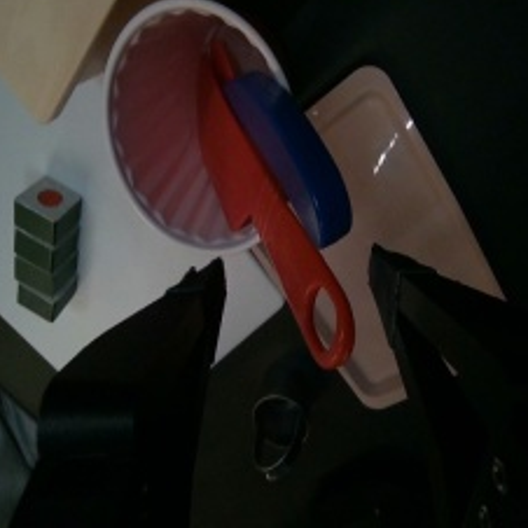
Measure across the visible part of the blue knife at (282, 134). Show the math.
True span ≈ 8.6 cm
Endpoints: (246, 76), (344, 235)
Apparent span = √((344 − 246)² + (235 − 76)²) = 187 px
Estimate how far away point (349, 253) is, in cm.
31.2
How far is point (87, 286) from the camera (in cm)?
36.4
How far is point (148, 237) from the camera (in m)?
0.334
